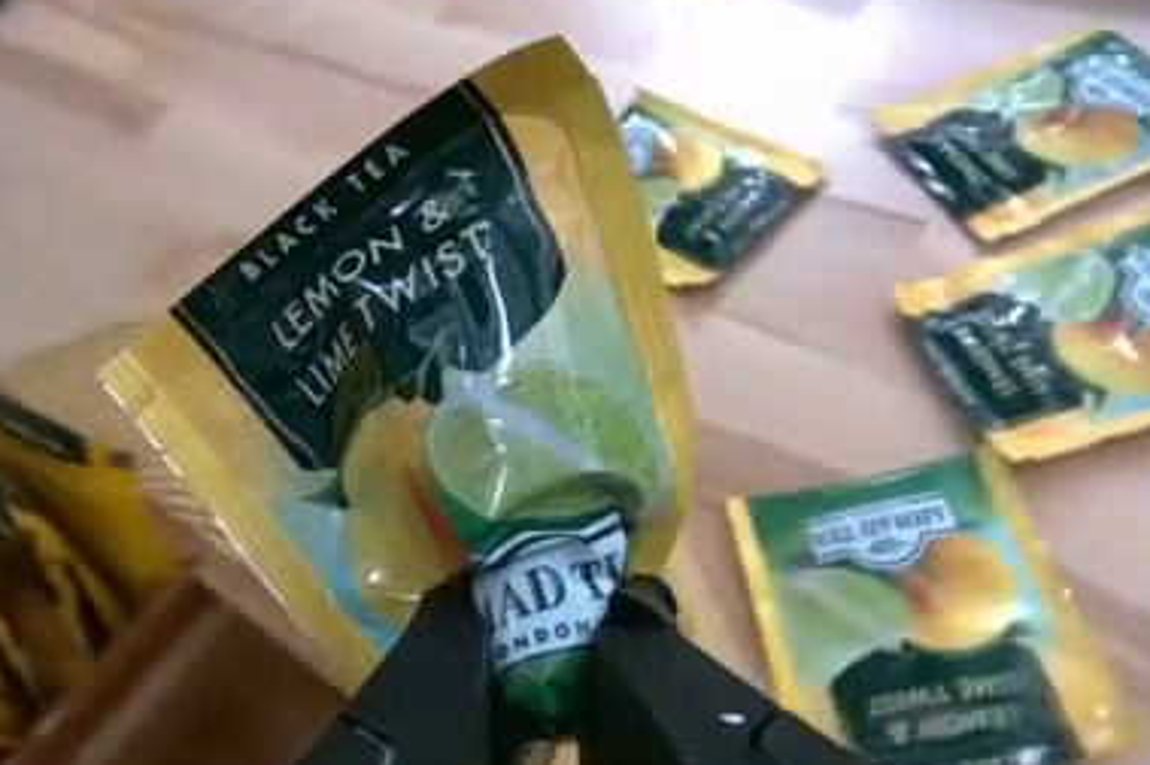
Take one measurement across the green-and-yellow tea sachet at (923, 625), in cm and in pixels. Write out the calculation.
True size ≈ 6.4 cm
Opposite edges: (772, 663), (1067, 591)
Size in pixels = √((1067 − 772)² + (663 − 591)²) = 304 px
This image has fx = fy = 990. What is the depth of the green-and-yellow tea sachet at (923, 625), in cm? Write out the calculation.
Distance = focal length × true size / size in pixels = 990 × 6.4 / 304 = 20.8 cm
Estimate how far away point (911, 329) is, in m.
0.264
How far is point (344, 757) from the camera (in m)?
0.068
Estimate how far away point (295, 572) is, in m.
0.112
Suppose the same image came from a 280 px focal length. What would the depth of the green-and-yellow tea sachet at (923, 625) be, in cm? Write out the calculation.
Distance = focal length × true size / size in pixels = 280 × 6.4 / 304 = 5.9 cm
